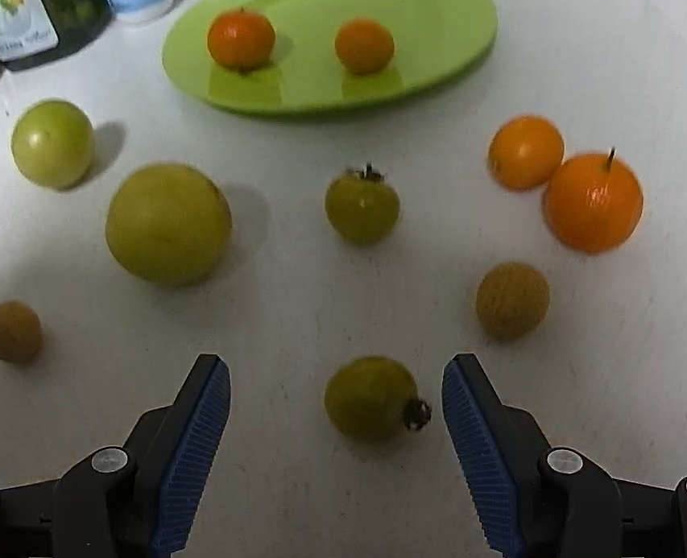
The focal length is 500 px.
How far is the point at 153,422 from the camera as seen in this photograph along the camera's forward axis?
0.291 feet

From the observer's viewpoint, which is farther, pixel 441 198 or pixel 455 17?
pixel 455 17

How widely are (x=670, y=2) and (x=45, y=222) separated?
505 mm

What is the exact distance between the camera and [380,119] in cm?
25.0

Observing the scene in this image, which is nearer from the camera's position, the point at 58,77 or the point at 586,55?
the point at 586,55

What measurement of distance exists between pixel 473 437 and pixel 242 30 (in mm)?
255

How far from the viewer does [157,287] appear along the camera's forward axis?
205 mm

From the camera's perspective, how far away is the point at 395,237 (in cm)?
20.6

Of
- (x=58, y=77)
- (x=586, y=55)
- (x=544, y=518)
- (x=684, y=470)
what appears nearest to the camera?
(x=544, y=518)

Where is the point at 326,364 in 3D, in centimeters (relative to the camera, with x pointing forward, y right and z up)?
(17.8, -0.6, -3.1)

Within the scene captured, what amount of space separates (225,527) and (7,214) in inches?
8.83

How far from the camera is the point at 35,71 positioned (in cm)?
35.4

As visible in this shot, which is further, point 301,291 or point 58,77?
point 58,77

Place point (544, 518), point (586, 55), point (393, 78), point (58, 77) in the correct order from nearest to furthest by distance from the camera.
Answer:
point (544, 518), point (393, 78), point (586, 55), point (58, 77)

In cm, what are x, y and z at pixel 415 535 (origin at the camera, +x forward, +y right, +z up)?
(14.1, 2.3, -8.1)

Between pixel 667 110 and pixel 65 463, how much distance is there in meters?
0.35

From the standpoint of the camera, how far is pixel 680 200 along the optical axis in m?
0.20

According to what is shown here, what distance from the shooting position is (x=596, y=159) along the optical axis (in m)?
0.17

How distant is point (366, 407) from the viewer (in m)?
0.14

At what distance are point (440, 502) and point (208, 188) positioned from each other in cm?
14.0

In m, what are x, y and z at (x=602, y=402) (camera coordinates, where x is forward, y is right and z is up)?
(0.156, 0.091, -0.045)

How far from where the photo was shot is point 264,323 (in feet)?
0.62

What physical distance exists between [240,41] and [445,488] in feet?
0.82
